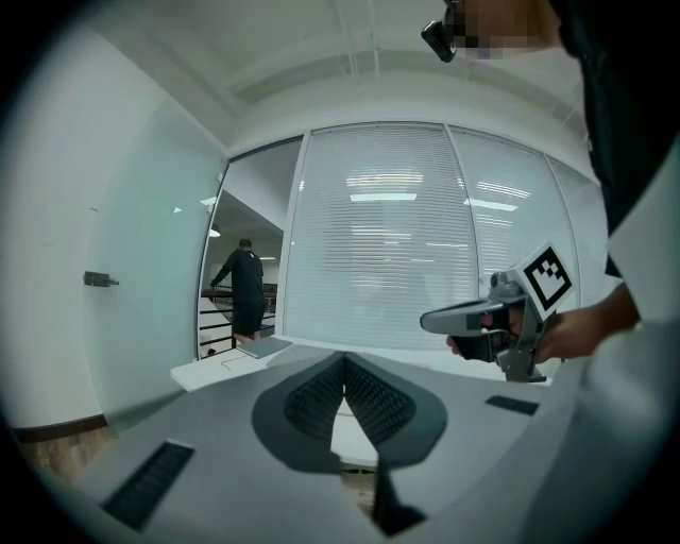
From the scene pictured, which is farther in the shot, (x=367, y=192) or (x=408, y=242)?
(x=367, y=192)

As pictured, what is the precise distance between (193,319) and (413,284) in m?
1.693

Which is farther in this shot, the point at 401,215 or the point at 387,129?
the point at 387,129

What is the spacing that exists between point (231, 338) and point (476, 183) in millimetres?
2857

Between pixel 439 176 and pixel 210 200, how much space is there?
5.971 feet

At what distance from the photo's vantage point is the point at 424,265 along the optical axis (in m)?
0.771

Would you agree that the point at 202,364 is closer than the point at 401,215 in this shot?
Yes

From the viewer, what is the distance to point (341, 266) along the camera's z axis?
86.1cm

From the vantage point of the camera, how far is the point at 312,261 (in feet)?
2.942

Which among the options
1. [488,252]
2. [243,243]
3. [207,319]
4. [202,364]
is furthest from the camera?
[243,243]

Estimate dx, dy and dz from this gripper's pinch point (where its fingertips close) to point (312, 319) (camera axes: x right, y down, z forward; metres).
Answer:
(-0.163, 0.205, 0.746)

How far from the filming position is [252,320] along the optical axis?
165.4cm

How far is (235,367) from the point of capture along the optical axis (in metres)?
0.436

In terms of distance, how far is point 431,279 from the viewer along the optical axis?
2.473 feet

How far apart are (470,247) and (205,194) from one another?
200.5 centimetres

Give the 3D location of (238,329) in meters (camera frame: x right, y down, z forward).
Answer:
(-1.187, 0.667, 1.618)

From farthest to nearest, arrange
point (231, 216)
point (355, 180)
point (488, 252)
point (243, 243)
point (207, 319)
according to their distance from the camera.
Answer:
point (231, 216) > point (243, 243) > point (207, 319) > point (355, 180) > point (488, 252)

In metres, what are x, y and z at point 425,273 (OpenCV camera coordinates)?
(0.431, 0.006, 0.765)

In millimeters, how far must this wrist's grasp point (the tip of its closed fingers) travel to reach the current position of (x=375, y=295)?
718

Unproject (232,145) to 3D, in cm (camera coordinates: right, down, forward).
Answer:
(-115.8, -135.9, 124.1)

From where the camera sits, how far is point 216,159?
1097 millimetres

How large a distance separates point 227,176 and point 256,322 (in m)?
1.611

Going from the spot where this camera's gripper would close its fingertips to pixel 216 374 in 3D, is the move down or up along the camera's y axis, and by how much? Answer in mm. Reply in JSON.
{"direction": "down", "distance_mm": 257}

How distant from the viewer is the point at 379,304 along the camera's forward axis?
2.608 feet

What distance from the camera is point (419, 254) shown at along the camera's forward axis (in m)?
0.783

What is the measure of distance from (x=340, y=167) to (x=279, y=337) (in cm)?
111.2

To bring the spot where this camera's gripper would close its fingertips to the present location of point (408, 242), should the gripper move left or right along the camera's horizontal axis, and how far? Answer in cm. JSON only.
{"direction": "right", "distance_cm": 34.7}
